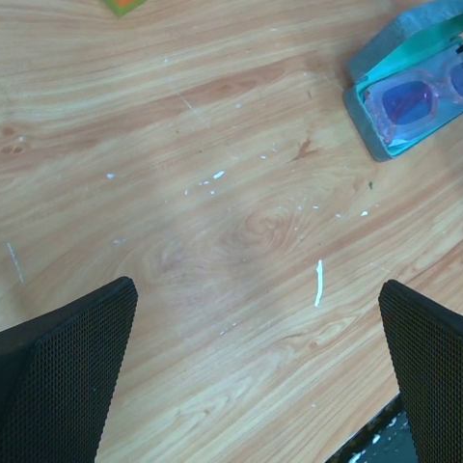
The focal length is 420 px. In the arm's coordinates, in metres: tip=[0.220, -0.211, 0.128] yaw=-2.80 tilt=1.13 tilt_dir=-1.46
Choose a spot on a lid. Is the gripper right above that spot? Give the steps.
Lid: pixel (424, 29)
Going straight down, the gripper lands at: (171, 300)
Error right in the image ~ 0.135 m
Error up in the image ~ 0.178 m
Image right, in the arm's axes = (cos(yaw), sin(yaw)) = (cos(-2.80), sin(-2.80)) = (-0.942, -0.335)
Image up, in the arm's axes = (-sin(yaw), cos(yaw)) = (0.335, -0.942)
Move = error right * image right + error up * image up = 0.135 * (-0.942, -0.335) + 0.178 * (0.335, -0.942) = (-0.068, -0.213) m
New position = tip + move = (0.220, -0.211) + (-0.068, -0.213) = (0.152, -0.424) m
Distance to move = sqrt((-0.068)**2 + (-0.213)**2) = 0.224 m
Lined up (within 0.02 m)? 0.224 >= 0.02, so no
